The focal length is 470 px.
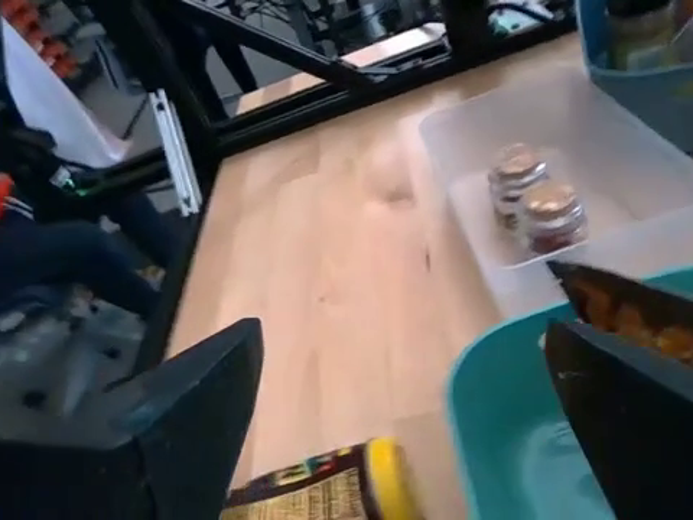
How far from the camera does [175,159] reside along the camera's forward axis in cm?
55.8

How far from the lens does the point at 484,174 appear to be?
41.4cm

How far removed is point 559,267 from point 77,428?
0.524 ft

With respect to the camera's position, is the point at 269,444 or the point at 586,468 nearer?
the point at 586,468

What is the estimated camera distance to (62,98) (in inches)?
116.77

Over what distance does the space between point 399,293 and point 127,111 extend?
12.429ft

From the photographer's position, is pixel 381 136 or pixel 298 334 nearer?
pixel 298 334

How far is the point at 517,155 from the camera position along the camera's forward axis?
0.317m

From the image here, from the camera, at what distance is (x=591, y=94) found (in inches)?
13.21

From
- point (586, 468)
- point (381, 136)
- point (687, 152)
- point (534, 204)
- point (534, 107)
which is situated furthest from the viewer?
point (381, 136)

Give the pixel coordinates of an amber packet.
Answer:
(672, 335)

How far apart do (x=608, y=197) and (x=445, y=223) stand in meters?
0.123

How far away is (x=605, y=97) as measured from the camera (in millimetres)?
316

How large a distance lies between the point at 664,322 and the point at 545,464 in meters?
0.119

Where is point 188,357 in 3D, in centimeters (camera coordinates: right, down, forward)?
(-2.8, 1.7, 8.4)

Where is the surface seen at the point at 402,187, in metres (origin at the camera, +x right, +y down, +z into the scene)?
(0.053, -0.069, 0.445)

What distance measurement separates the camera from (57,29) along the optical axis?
399.2cm

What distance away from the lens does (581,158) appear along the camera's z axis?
0.376m
